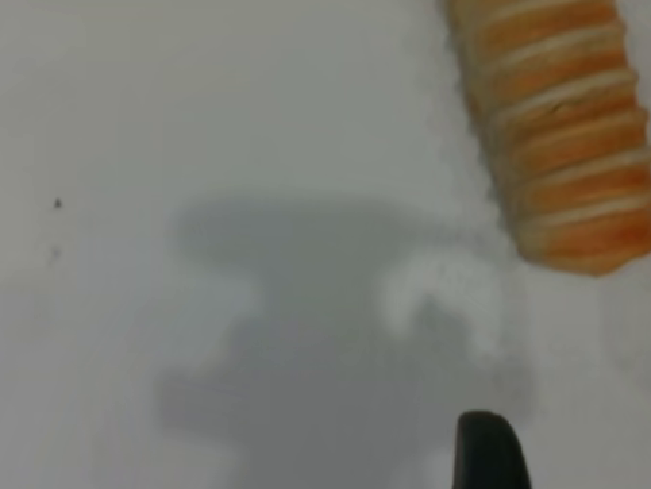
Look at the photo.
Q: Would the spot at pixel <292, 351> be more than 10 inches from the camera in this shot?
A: yes
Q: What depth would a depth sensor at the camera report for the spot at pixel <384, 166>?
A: approx. 14.0 inches
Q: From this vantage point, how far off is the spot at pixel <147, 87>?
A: approx. 13.9 inches
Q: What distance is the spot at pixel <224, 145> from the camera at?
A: approx. 13.9 inches
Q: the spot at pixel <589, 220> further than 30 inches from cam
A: no
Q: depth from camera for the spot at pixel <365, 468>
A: approx. 13.9 inches
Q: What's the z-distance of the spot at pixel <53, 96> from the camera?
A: approx. 13.9 inches
